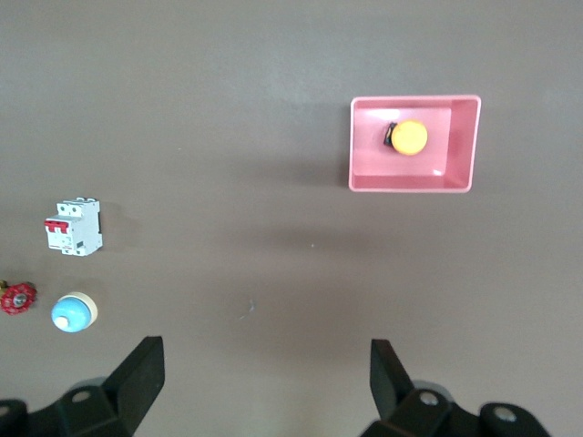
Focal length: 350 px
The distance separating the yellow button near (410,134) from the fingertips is 0.308 metres.
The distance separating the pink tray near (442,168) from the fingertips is 0.402 metres.
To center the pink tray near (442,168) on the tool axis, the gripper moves 0.216 metres to the right and 0.092 metres up.
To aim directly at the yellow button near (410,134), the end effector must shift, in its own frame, up.
